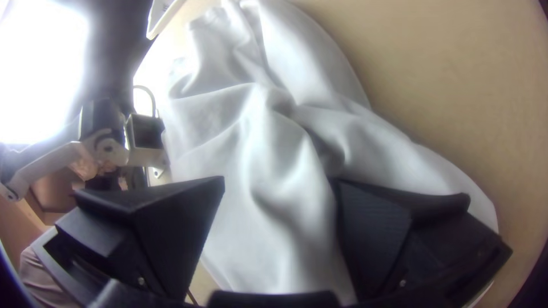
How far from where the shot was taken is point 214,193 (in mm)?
97

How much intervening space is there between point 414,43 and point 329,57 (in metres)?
0.078

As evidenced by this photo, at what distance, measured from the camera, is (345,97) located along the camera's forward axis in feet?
0.431

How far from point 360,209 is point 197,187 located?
0.072 m

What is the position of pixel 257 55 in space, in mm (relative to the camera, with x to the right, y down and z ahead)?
(-17, -73, 181)

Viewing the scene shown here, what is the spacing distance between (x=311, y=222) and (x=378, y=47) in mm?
143

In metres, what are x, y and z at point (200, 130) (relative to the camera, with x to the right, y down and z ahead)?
(-0.056, 0.000, 0.142)

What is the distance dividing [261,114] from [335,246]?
8.7 centimetres

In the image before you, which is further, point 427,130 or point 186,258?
point 427,130

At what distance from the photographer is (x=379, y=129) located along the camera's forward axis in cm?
10.0

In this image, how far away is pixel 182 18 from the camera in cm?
31.2

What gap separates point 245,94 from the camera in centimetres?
13.8

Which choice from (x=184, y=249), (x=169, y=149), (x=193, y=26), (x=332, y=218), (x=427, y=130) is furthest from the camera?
(x=193, y=26)

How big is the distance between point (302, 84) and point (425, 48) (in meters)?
0.112

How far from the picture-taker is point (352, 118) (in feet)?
0.350

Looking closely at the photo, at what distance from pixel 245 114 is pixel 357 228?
0.098 m

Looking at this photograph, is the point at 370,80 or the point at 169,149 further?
the point at 169,149

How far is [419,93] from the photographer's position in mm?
118

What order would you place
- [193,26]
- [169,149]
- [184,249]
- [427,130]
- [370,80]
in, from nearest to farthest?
[184,249]
[427,130]
[370,80]
[169,149]
[193,26]

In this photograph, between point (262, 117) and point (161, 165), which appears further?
point (161, 165)

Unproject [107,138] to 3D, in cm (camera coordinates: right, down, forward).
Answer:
(-22.4, 1.1, 19.2)

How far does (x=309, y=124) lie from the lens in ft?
0.380

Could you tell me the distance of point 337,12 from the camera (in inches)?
6.28
